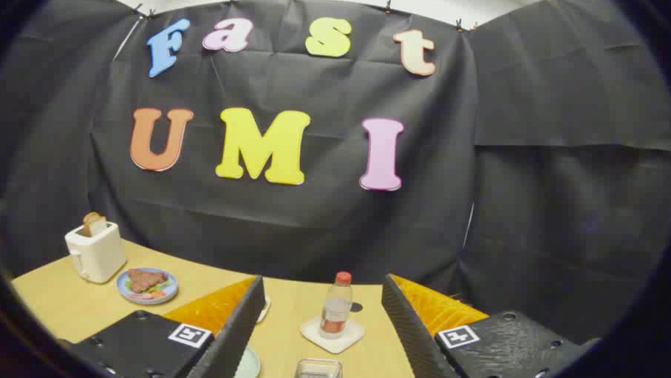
range to the spot at pixel (343, 126)	85 cm
the spot at pixel (205, 43) z-depth	72 cm
true distance the spot at pixel (489, 225) to the spot at pixel (343, 126)	74 cm
camera-to-spot at pixel (489, 225) distance	80 cm
